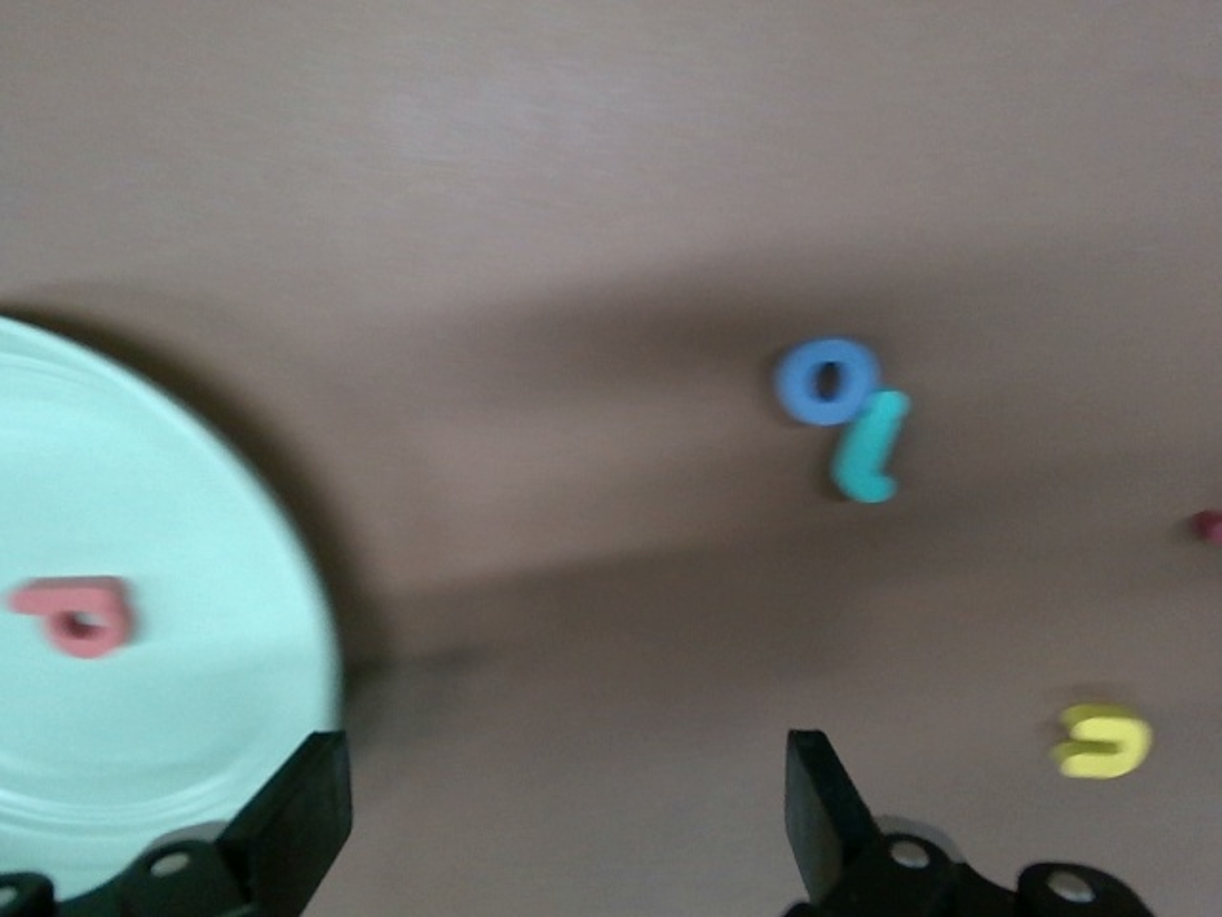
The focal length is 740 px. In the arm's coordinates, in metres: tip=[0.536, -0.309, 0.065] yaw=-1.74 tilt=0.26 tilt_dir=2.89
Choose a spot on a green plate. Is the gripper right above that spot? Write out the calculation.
Green plate: at (170, 476)
Going straight down, the gripper lands at: (587, 588)
Error right in the picture ≈ -0.118 m
Error up in the picture ≈ 0.042 m
Picture right, in the arm's axes = (cos(yaw), sin(yaw)) = (cos(-1.74), sin(-1.74)) = (-0.168, -0.986)
Picture up, in the arm's axes = (-sin(yaw), cos(yaw)) = (0.986, -0.168)
Move = error right × picture right + error up × picture up = -0.118 × (-0.168, -0.986) + 0.042 × (0.986, -0.168) = (0.061, 0.109) m
Target = tip + move = (0.536, -0.309) + (0.061, 0.109) = (0.597, -0.200) m
Length of the move = √(0.061² + 0.109²) = 0.125 m
Lined up (within 0.02 m)? 0.125 ≥ 0.02, so no
